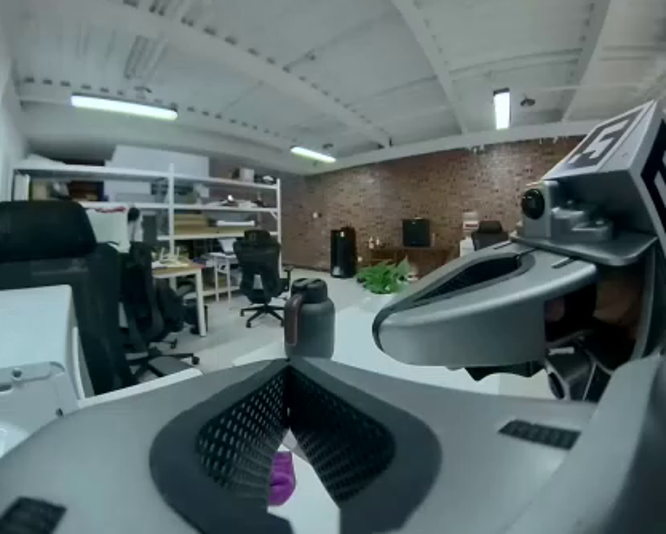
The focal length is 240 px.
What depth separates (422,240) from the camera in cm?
455.2

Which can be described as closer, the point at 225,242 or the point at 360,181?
the point at 225,242

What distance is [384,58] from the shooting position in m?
2.035

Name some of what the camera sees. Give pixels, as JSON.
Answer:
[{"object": "purple cloth", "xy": [283, 477]}]

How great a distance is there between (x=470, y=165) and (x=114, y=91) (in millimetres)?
5832

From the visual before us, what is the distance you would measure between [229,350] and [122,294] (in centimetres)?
115.4

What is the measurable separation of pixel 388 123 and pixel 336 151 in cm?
149.0

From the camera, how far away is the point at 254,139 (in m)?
3.834

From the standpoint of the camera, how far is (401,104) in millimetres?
3089

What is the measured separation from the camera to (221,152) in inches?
142.08

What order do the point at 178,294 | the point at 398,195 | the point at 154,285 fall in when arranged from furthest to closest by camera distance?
the point at 398,195, the point at 178,294, the point at 154,285

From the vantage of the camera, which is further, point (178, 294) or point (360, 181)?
point (360, 181)

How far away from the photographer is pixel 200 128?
310.1 cm

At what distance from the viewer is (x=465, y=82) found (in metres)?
2.377

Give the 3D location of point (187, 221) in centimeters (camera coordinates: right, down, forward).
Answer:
(-197.5, -59.5, 287.8)

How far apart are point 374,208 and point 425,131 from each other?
186.7 cm

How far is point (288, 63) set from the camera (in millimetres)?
2023

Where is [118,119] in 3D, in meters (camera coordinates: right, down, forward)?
(-2.913, -2.006, 2.149)
